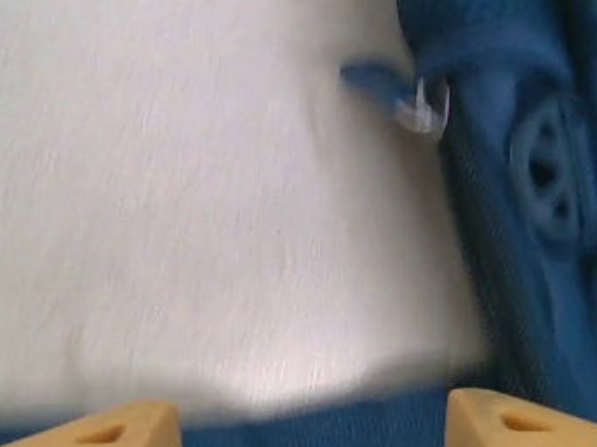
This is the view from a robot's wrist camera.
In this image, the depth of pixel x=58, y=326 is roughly 14.1 centimeters.
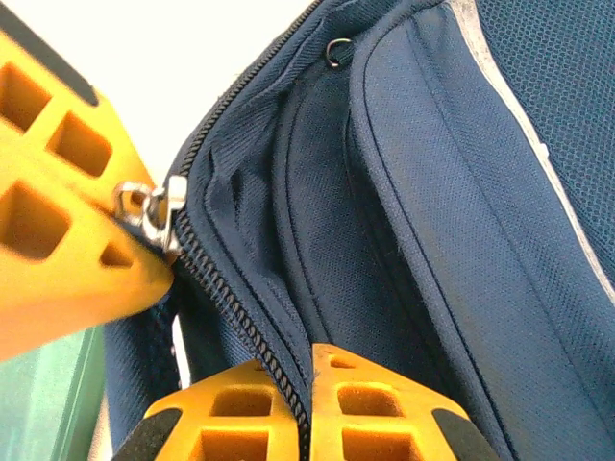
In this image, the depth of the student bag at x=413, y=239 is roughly 10.2 centimeters.
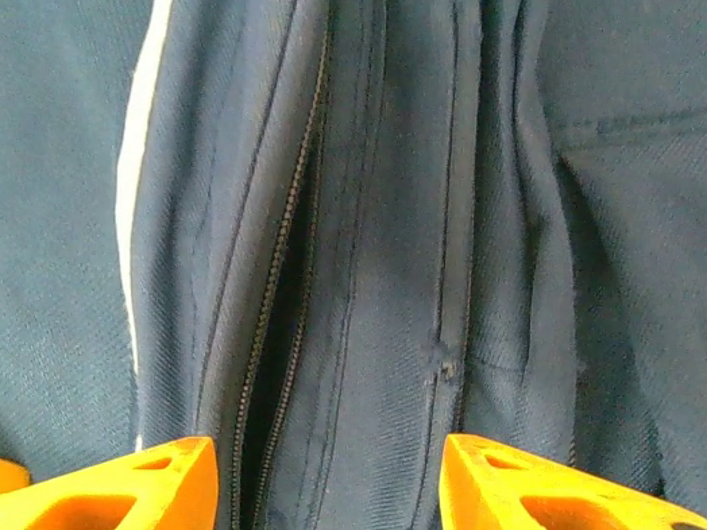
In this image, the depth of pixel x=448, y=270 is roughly 13.4 centimeters.
